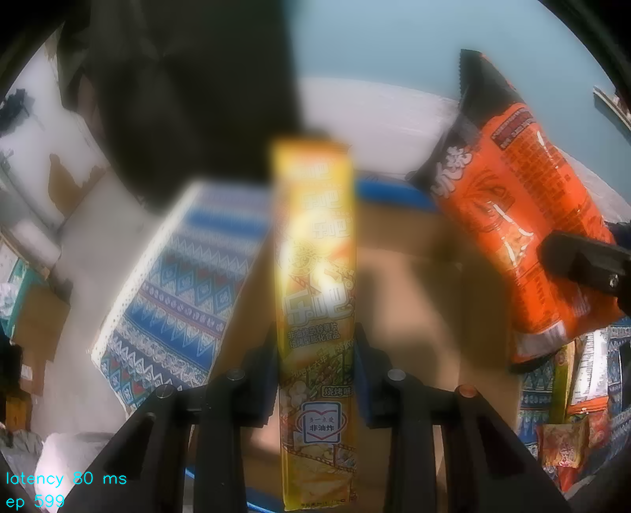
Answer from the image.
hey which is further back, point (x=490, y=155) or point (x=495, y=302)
Point (x=495, y=302)

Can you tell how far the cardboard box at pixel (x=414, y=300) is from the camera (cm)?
Approx. 28.0 cm

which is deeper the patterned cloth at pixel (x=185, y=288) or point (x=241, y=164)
Point (x=241, y=164)

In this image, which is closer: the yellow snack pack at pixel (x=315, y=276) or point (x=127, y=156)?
The yellow snack pack at pixel (x=315, y=276)

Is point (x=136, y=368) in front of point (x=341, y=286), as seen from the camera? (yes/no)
No

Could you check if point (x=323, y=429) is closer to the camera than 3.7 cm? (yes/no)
No

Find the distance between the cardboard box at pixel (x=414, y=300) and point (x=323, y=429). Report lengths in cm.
Approx. 22.8 cm

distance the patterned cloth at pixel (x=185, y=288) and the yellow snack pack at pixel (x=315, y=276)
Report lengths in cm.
Approx. 29.6 cm

